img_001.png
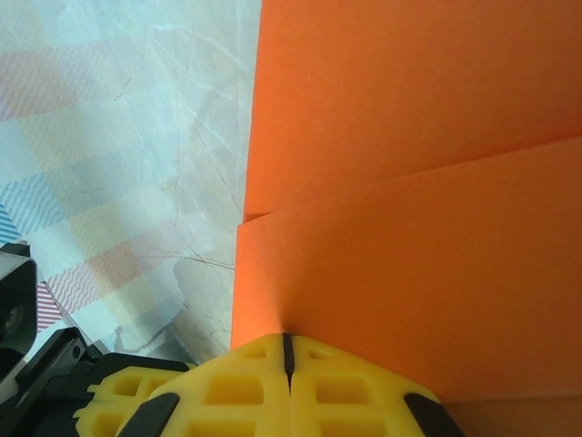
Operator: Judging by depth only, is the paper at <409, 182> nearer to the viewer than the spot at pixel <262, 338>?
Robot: yes
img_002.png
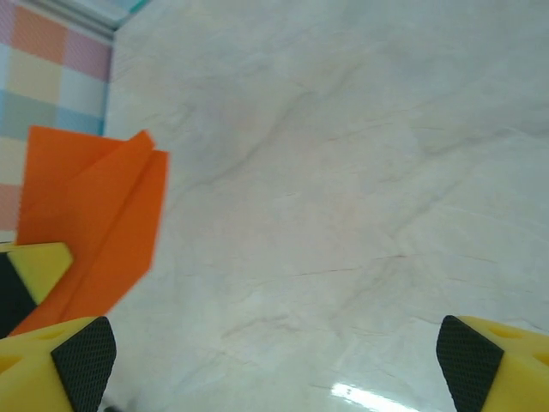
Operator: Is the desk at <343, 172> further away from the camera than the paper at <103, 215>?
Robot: yes
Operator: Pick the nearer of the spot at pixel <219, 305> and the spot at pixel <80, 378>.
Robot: The spot at pixel <80, 378> is closest.
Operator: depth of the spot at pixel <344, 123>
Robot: Estimated at 12.2 in.
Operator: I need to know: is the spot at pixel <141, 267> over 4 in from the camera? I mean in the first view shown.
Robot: yes
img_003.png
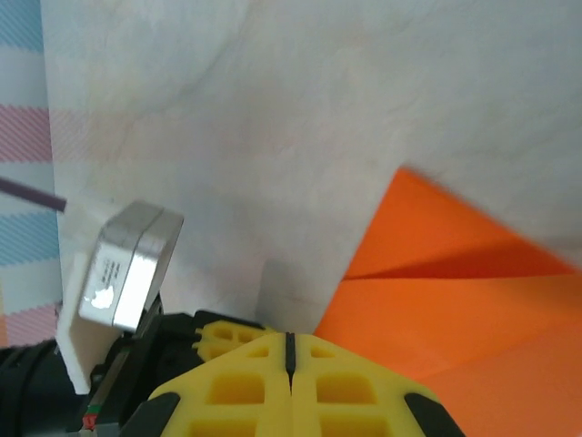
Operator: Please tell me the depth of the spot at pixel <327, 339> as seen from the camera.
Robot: Approximately 7.2 in.
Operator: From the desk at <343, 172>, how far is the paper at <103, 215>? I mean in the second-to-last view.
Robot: It's about 7.9 in.
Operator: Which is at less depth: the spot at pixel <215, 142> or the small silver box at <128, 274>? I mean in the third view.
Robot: The small silver box at <128, 274> sits closer.
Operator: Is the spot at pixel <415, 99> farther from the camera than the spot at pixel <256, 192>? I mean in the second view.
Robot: no
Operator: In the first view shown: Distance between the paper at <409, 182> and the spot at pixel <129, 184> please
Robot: Estimated: 4.2 in.
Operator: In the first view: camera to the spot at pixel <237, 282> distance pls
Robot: Somewhere near 3.9 in.
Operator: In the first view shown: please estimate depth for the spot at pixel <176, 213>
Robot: 4.3 in or so.
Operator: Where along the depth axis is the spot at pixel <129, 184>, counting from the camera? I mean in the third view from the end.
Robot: Somewhere near 5.0 in.
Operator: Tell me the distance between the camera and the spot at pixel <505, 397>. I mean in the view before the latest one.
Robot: Roughly 2.7 in from the viewpoint.
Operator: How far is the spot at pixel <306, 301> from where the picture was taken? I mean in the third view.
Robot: It's 7.5 in away.
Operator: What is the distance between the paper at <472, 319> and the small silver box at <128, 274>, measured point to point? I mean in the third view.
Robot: Roughly 5.0 in in a straight line.
